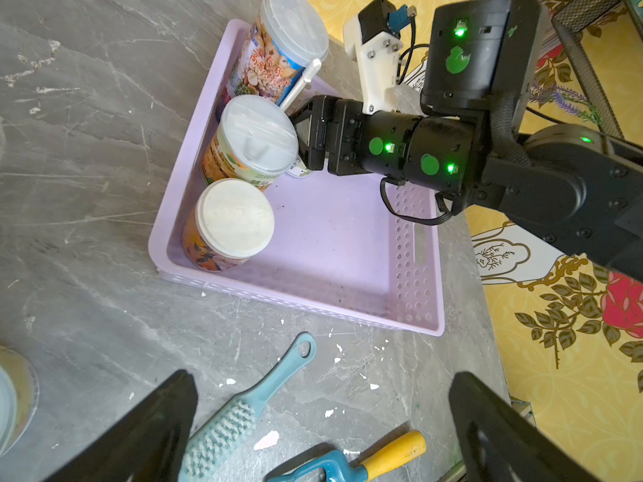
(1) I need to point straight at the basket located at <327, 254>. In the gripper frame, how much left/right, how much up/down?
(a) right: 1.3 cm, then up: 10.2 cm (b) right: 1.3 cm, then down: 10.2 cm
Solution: (b)
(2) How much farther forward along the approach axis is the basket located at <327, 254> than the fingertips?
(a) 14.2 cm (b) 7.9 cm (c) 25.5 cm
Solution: (c)
